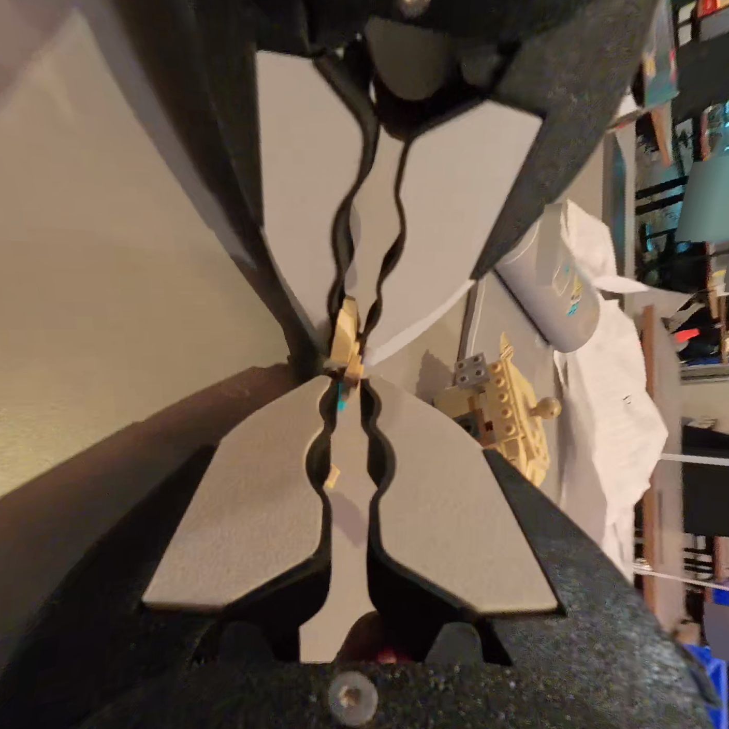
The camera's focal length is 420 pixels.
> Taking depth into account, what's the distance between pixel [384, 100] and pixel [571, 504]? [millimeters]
346 millimeters
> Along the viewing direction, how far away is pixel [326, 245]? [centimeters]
12.6 centimeters
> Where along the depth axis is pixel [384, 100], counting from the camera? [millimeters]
138 millimeters
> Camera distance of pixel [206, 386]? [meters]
0.131 meters
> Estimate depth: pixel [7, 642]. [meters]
0.085 meters
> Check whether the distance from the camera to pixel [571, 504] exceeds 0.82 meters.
no
